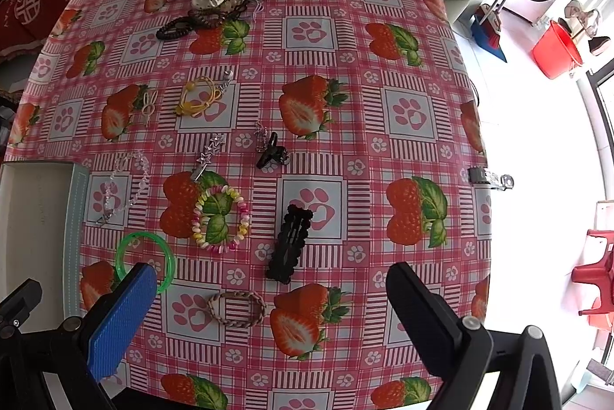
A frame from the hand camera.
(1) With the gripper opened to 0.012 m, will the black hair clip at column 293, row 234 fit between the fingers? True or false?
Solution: false
